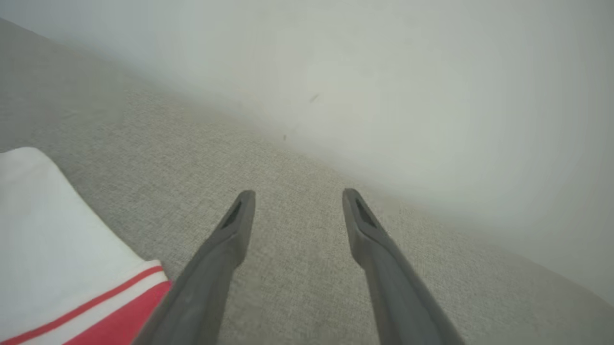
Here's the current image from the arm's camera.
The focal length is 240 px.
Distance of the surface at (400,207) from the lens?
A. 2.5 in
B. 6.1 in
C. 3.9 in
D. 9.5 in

D. 9.5 in

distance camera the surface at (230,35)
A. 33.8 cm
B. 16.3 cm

A. 33.8 cm

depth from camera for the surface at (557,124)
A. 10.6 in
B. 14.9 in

A. 10.6 in

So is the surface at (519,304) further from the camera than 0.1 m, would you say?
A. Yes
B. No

A. Yes

